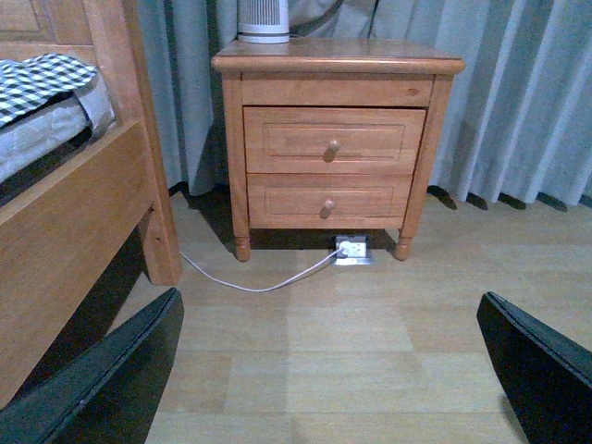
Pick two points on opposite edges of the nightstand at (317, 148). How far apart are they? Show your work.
Physical span ≈ 43.8 cm
Endpoints: (228, 150), (436, 147)
Span in the image = √((436 − 228)² + (150 − 147)²) = 208 px
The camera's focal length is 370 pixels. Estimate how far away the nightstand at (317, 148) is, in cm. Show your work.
Distance = focal length × physical span ÷ span in the image = 370 × 43.8 ÷ 208 = 77.9 cm
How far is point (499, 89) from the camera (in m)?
1.07
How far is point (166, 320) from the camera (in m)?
0.09
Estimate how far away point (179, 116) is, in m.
1.10
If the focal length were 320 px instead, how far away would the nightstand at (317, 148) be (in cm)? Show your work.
Distance = focal length × physical span ÷ span in the image = 320 × 43.8 ÷ 208 = 67.4 cm
